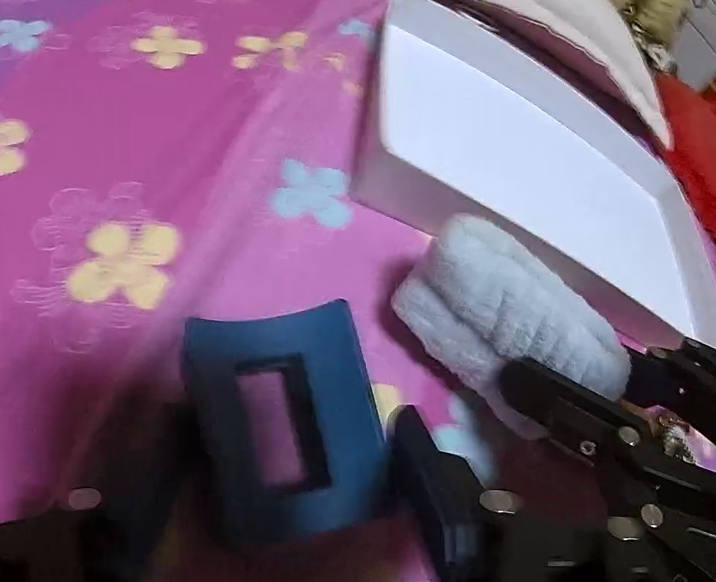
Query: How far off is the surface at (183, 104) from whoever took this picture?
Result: around 18.2 centimeters
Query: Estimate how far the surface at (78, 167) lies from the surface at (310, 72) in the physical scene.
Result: around 13.4 centimeters
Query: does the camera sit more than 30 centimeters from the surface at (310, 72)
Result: no
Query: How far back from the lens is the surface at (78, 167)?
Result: around 14.5 centimeters
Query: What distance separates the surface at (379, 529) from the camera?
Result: around 13.4 centimeters
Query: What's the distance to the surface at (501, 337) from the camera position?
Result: around 13.9 centimeters
